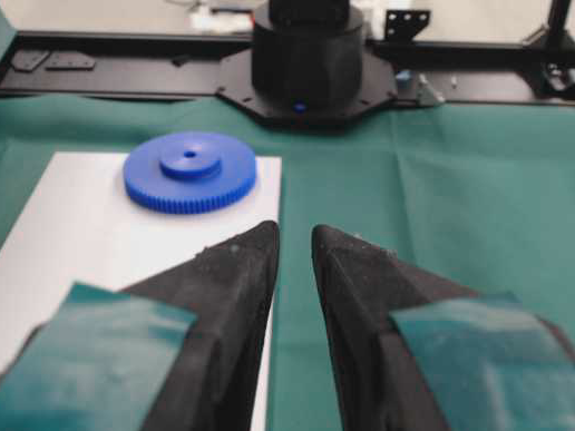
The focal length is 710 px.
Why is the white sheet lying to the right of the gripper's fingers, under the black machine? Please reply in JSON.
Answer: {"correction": "The white sheet is not on the right; it lies on the left side of the table."}
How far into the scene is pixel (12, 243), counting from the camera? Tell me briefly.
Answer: It's 56.3 centimeters away.
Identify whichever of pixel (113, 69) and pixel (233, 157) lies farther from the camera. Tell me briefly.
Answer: Pixel (113, 69) is more distant.
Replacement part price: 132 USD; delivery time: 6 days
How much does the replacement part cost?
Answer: 132 USD
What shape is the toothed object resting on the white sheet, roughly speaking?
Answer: Round, like a disc
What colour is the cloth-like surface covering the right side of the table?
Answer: It is a dark green.
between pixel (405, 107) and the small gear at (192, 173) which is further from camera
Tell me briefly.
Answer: Pixel (405, 107) is farther.
